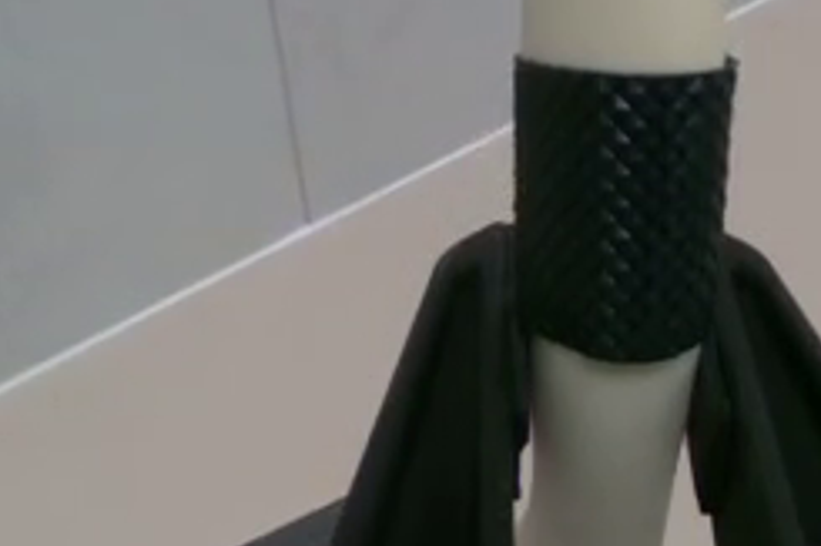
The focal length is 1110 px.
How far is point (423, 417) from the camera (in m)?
0.099
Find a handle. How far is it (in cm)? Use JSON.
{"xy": [624, 88], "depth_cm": 10.0}
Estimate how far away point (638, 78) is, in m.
0.100
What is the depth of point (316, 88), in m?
0.509
